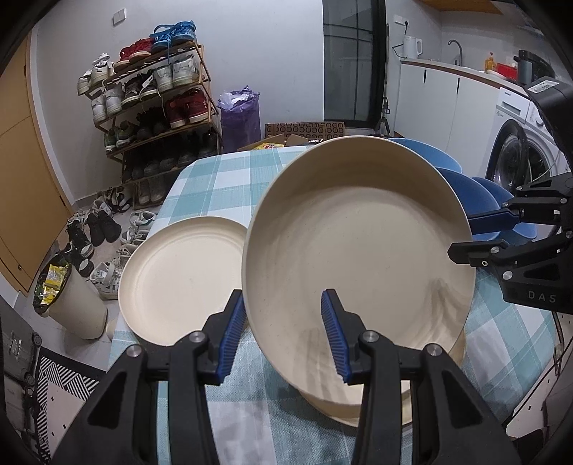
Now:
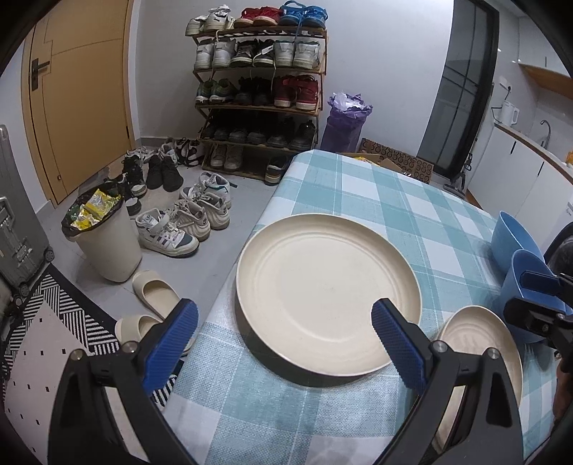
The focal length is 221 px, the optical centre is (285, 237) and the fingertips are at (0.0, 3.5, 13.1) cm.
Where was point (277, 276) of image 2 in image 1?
[150, 284]
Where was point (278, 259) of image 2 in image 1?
[150, 271]
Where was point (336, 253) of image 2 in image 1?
[195, 249]
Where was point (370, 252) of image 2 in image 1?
[226, 236]
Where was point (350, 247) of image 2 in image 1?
[207, 239]
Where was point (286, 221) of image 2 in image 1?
[153, 239]
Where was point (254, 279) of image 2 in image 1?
[132, 294]
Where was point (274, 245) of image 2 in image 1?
[147, 261]
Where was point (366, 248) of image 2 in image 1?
[221, 234]
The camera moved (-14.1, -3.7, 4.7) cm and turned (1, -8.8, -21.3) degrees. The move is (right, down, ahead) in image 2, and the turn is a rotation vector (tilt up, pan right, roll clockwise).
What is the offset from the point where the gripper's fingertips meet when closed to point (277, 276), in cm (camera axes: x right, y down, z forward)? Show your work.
Same point in image 1: (150, 284)
Lens distortion: too large to triangulate
Depth by eye: about 22.8 cm
Right of the camera = (x - centre x) * depth / focal length = (277 - 285) * 22.8 / 221 = -0.8 cm
Down from the camera = (y - centre y) * depth / focal length = (276 - 237) * 22.8 / 221 = 4.0 cm
Offset = (right, down, depth) - fingertips = (-0.8, 4.0, 22.8) - (0.0, 3.5, 13.1) = (-0.8, 0.5, 9.7) cm
If I closed now, would that point be between the fingertips? no
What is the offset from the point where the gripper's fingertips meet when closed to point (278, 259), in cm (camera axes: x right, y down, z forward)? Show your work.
Same point in image 1: (150, 271)
Lens distortion: too large to triangulate
Depth by eye: about 24.2 cm
Right of the camera = (x - centre x) * depth / focal length = (278 - 285) * 24.2 / 221 = -0.8 cm
Down from the camera = (y - centre y) * depth / focal length = (259 - 237) * 24.2 / 221 = 2.4 cm
Offset = (right, down, depth) - fingertips = (-0.8, 2.4, 24.2) - (0.0, 3.5, 13.1) = (-0.8, -1.1, 11.1) cm
If I closed now, would that point be between the fingertips? no
